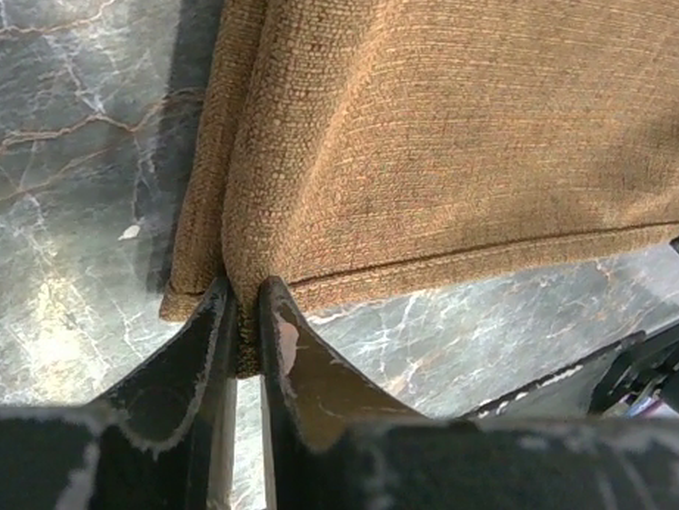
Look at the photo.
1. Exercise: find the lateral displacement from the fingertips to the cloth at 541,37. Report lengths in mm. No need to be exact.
Right: 80 mm
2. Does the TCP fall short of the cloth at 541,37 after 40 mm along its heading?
Yes
